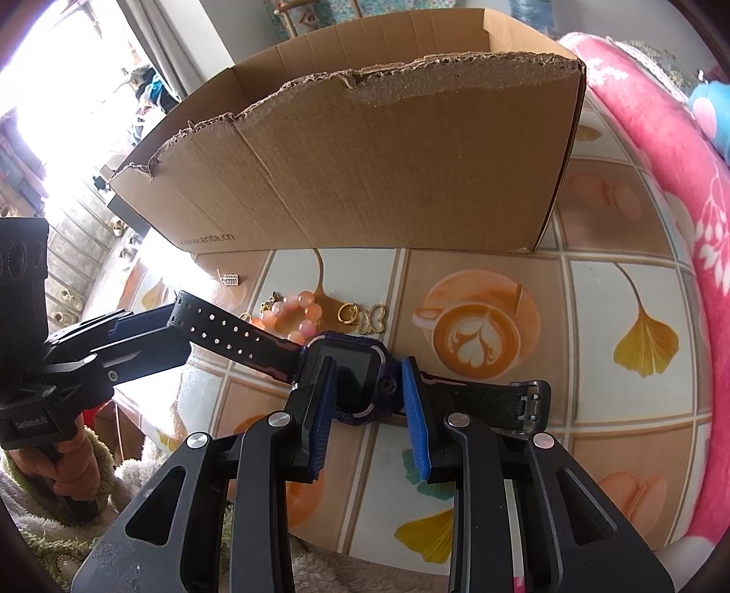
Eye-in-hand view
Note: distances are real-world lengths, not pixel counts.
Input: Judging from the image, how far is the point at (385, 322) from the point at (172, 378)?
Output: 168 mm
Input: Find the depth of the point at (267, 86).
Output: 249 mm
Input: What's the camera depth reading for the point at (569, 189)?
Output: 151 mm
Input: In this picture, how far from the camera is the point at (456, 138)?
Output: 90 mm
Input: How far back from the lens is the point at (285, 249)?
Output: 191 mm
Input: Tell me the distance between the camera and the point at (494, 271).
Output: 143 mm
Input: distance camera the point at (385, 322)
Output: 148 mm
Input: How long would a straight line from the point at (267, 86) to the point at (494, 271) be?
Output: 328 mm
